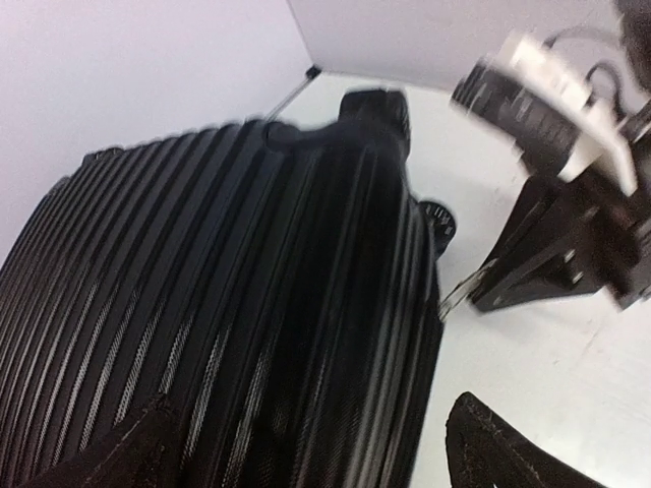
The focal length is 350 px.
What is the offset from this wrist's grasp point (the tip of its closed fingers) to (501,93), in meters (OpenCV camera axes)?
(0.070, -0.107, 0.017)

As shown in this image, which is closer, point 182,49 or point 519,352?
point 519,352

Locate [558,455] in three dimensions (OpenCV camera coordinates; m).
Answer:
(0.203, 0.183, 0.203)

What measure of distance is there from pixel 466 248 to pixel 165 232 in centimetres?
29.2

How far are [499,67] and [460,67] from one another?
0.420 meters

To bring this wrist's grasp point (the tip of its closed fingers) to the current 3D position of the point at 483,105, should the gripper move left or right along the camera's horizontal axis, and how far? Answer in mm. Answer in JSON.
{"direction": "right", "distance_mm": 66}

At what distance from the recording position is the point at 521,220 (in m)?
0.170

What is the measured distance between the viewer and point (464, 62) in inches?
17.39

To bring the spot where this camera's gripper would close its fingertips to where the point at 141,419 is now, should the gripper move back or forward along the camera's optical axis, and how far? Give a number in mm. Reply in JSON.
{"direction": "back", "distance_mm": 19}

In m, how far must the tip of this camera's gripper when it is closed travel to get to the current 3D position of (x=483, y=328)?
0.255

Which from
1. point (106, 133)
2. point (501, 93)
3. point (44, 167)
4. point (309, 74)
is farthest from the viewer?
point (309, 74)

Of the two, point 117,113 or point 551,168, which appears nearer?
point 551,168

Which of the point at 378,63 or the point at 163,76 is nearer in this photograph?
the point at 163,76

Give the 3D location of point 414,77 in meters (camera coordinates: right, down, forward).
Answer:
(0.163, -0.270, 0.526)

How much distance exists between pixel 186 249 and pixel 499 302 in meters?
0.175

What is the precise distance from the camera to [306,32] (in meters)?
0.594

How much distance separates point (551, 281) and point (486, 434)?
0.452 ft

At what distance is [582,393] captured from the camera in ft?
0.729

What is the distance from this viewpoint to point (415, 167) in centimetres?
42.8

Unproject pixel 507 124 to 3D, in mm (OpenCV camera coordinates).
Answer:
(73, -44, 115)

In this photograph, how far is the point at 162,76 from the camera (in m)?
0.460

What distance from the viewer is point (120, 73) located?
409 millimetres

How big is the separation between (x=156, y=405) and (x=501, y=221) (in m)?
0.366

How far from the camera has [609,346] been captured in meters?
0.232

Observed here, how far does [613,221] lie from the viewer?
0.405ft

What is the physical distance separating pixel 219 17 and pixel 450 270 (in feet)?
1.686

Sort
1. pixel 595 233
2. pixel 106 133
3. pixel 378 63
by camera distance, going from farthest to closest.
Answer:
pixel 378 63 → pixel 106 133 → pixel 595 233
